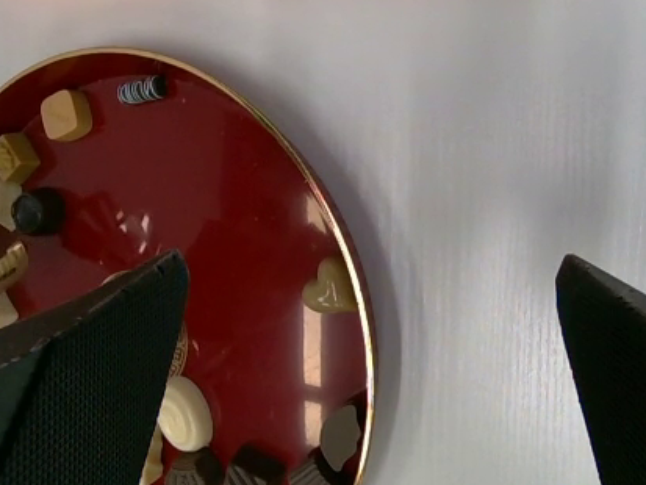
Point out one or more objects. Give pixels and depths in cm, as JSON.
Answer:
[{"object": "plate", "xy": [238, 211], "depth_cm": 30.9}]

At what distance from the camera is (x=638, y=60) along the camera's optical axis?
0.219 meters

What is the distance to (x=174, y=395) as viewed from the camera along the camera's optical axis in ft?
1.082

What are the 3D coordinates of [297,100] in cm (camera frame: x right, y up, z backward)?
(-1.2, 6.7, -28.9)

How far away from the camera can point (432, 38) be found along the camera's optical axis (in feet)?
0.837

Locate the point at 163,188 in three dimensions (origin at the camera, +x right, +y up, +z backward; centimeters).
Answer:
(-8.3, 2.9, -33.0)

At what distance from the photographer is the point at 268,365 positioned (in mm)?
312

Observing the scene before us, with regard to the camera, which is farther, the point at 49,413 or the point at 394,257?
the point at 394,257

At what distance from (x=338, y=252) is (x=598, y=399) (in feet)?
0.569

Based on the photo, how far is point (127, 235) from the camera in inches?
13.58

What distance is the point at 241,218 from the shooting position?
1.012 feet

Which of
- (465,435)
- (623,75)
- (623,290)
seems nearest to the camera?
(623,290)

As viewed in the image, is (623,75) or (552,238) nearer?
(623,75)

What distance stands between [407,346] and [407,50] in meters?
0.132

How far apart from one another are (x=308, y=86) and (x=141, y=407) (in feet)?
0.629

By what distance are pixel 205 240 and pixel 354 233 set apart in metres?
0.082

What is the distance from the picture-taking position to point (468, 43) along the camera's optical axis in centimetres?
24.8

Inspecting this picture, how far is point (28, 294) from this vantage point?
387 millimetres
